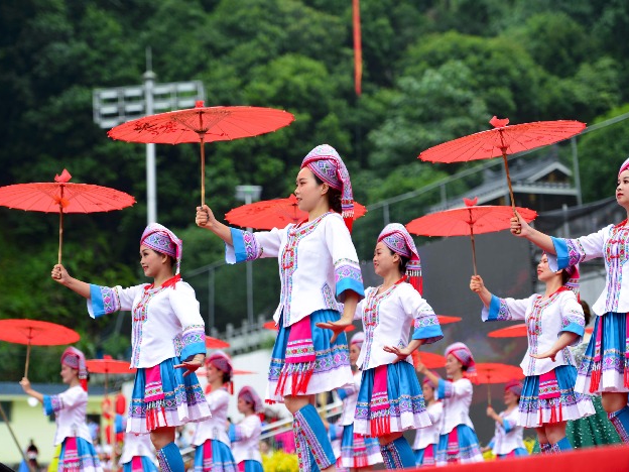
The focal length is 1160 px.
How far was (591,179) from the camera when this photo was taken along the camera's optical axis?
13913 millimetres

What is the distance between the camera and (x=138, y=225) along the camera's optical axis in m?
36.2

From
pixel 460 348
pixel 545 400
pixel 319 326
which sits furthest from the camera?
pixel 460 348

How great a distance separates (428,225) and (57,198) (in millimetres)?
2908

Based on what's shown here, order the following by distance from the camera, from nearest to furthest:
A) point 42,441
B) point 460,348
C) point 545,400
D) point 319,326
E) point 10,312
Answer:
point 319,326
point 545,400
point 460,348
point 42,441
point 10,312

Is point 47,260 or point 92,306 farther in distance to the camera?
point 47,260

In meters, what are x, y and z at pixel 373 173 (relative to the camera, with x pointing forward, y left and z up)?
(35.09, -1.78, 1.87)

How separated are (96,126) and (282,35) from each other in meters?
7.35

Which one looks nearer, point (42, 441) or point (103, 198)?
point (103, 198)

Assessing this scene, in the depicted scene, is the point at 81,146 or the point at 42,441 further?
the point at 81,146

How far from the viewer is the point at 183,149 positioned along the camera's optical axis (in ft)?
119

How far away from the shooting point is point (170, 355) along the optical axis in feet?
23.9

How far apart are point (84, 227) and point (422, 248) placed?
22452 mm

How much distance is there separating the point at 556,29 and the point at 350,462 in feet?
96.9

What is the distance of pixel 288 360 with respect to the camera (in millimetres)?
6104

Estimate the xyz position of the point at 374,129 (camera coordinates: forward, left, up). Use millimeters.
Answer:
(37717, -1943, 3445)

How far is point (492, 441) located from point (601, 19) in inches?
1032

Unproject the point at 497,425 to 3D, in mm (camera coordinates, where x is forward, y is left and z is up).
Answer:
(12136, -1904, -1967)

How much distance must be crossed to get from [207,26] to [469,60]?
9.32 m

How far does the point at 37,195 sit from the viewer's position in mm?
8131

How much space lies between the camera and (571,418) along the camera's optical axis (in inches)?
291

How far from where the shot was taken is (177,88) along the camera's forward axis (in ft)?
83.3

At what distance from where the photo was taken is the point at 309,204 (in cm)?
640
